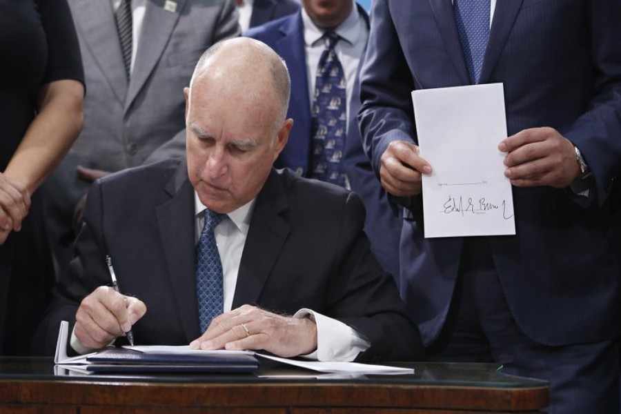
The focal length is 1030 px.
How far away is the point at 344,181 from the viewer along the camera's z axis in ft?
12.0

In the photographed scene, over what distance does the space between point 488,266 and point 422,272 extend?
0.61 feet

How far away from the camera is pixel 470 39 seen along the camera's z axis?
269 centimetres

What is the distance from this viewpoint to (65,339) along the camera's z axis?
85.0 inches

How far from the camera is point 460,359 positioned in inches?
107

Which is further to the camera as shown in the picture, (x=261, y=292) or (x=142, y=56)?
(x=142, y=56)

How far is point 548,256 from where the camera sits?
2.60 meters

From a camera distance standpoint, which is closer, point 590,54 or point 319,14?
point 590,54

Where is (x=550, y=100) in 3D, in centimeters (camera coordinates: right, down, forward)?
(61, -27, 261)

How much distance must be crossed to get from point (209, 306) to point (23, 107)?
866 millimetres

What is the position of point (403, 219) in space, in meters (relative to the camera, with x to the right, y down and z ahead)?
(0.26, 0.04, 2.87)

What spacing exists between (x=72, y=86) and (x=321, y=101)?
1050mm

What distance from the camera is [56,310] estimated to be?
2.50m

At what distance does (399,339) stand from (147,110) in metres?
1.50

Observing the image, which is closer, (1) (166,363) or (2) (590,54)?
(1) (166,363)

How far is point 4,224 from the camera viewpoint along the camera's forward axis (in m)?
2.59

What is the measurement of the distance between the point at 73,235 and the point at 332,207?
1077 millimetres

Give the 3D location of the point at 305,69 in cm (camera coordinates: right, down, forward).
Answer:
(-2, -51, 381)

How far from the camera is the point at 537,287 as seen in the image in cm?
260

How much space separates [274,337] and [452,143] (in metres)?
0.73

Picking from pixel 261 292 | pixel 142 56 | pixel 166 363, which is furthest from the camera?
pixel 142 56

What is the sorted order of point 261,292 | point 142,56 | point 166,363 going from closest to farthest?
point 166,363 → point 261,292 → point 142,56

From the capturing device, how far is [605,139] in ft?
8.20
